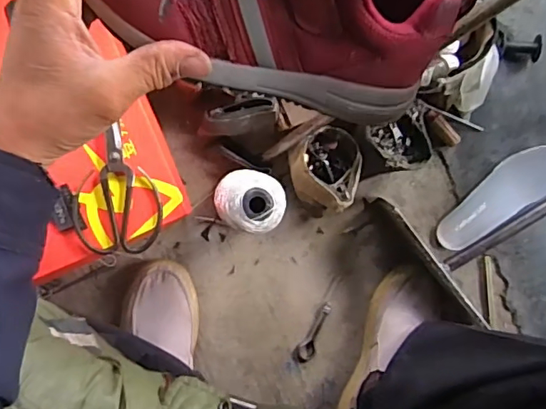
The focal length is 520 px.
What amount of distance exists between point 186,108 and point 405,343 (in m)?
0.40

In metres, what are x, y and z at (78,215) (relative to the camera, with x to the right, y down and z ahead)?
(-0.210, 0.012, 0.561)

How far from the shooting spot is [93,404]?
0.36m

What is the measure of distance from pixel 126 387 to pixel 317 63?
0.862ft

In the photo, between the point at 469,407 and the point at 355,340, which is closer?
the point at 469,407

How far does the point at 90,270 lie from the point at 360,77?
1.572 ft

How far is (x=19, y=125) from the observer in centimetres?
26.8

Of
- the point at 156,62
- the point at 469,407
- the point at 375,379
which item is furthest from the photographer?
the point at 375,379

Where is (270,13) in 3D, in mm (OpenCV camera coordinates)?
(-1, -105, 288)

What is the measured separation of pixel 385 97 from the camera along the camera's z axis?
1.112 ft

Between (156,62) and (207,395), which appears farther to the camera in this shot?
(207,395)

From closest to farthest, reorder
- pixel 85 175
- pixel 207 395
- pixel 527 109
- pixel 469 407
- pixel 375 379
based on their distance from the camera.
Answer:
pixel 207 395
pixel 469 407
pixel 85 175
pixel 375 379
pixel 527 109

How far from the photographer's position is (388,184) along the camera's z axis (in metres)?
0.73

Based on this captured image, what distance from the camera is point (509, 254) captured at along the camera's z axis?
728 millimetres

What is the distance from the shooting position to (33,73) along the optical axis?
0.27 metres

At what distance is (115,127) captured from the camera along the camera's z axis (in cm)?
55.8

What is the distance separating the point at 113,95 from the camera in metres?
0.27

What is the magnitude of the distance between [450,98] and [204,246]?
14.97 inches

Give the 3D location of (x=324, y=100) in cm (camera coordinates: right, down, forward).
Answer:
(3.3, -6.7, 33.7)

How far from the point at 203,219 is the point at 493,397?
394 millimetres

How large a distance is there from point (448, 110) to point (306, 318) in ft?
1.13

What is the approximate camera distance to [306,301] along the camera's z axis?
0.72 meters
